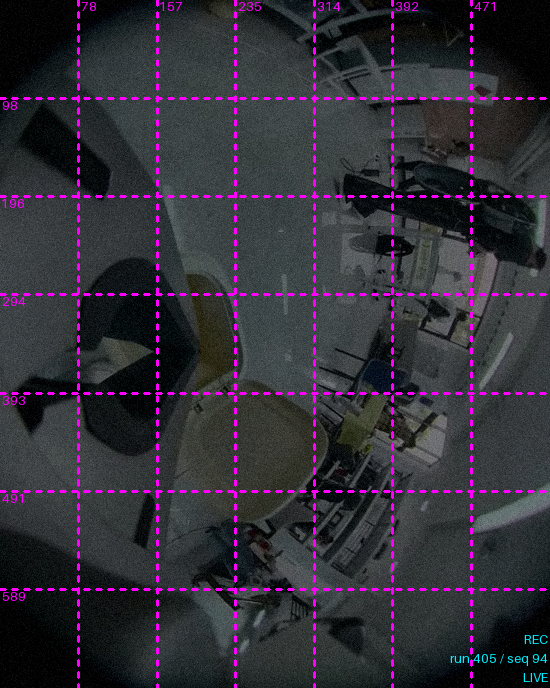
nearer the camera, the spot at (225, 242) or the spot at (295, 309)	the spot at (225, 242)
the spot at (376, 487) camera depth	6 feet
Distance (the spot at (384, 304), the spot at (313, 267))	11 feet
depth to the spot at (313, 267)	3 feet
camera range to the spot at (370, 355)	13 feet
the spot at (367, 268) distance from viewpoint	6 feet
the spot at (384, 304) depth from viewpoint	11 feet
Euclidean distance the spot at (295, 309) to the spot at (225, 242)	2 feet
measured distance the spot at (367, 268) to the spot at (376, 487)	11 feet
